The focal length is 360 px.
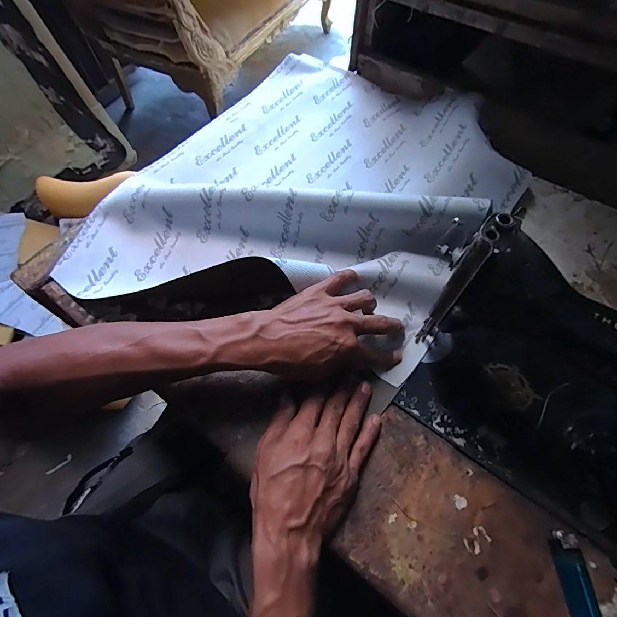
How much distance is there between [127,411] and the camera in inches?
43.37

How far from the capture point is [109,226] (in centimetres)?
50.6

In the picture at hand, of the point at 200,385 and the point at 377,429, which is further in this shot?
the point at 200,385

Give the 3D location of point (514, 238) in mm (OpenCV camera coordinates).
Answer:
(153, -52, 264)

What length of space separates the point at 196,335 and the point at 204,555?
344mm

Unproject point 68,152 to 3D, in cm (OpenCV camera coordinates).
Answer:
(-89.3, -57.8, 132.8)

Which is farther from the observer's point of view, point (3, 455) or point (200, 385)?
point (3, 455)

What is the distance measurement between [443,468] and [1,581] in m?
0.355

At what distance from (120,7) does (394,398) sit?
167.8 cm

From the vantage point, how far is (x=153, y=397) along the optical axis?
3.678 feet

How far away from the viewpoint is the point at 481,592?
315 millimetres

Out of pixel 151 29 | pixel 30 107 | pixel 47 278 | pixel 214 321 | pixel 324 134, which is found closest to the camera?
pixel 214 321

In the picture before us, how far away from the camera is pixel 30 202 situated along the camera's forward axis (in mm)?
1293

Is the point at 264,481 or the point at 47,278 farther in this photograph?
the point at 47,278

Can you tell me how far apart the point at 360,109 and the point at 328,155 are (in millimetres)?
129

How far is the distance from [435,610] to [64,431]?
114.1 centimetres

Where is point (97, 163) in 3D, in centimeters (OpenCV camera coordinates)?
(-83.9, -57.8, 142.2)

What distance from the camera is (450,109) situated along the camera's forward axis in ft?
1.909

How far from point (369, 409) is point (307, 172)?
14.94 inches

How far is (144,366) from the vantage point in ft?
1.056

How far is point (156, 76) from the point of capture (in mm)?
2074

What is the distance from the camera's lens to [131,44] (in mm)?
1537

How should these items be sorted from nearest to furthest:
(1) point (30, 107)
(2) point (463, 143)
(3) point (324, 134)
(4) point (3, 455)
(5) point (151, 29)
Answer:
(2) point (463, 143) → (3) point (324, 134) → (4) point (3, 455) → (1) point (30, 107) → (5) point (151, 29)
